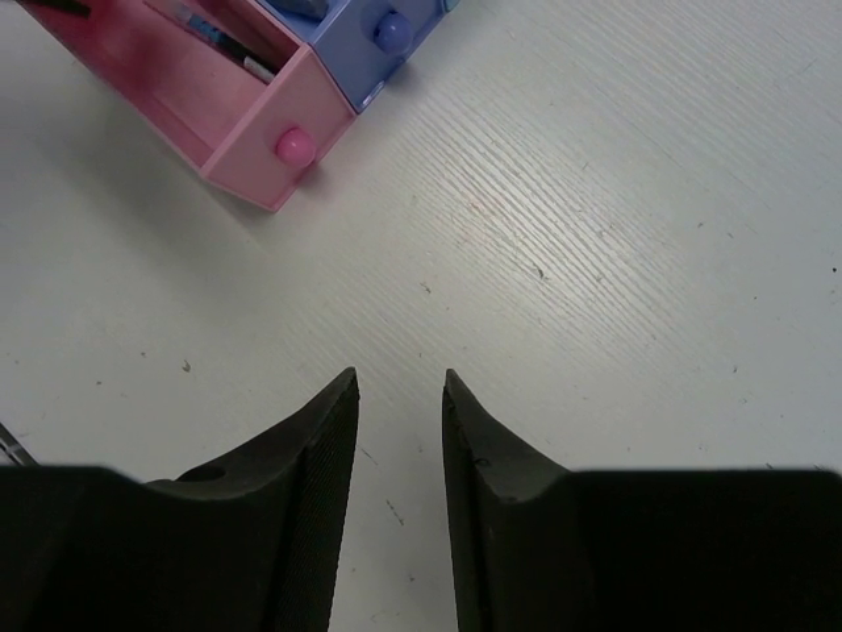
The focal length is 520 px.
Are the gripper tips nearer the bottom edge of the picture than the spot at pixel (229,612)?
No.
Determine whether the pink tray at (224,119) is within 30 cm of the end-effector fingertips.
yes
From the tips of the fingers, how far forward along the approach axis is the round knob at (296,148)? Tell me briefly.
Approximately 15 cm.
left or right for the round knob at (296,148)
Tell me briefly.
Going by the photo, left.
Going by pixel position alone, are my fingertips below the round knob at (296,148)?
Yes.
